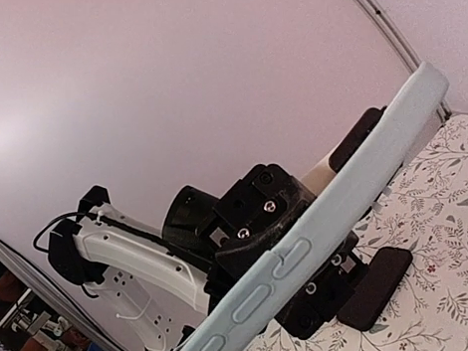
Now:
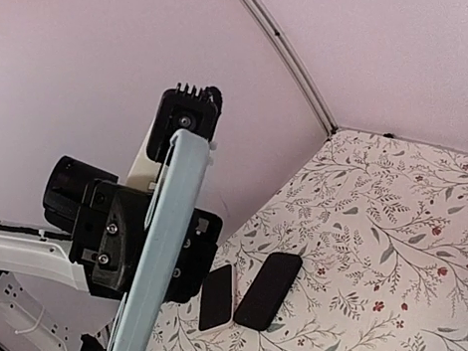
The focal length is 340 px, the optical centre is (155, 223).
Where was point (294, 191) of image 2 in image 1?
[407, 182]
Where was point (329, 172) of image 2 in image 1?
[443, 160]
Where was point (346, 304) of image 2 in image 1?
[454, 306]
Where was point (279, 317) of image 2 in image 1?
[383, 317]
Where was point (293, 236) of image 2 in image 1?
[404, 229]
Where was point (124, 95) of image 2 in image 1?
[229, 84]
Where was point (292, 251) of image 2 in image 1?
[402, 245]
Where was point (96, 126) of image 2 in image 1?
[202, 115]
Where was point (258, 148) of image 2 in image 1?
hidden
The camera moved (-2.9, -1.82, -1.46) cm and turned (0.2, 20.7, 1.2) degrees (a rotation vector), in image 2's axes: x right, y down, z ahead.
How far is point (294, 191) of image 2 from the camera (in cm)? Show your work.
Match in image 1: (407, 182)
Lens distortion: too large to triangulate
Estimated depth ≈ 69.9 cm
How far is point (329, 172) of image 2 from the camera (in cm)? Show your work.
Match in image 1: (443, 160)
Lens distortion: too large to triangulate
Estimated depth ≈ 65.7 cm
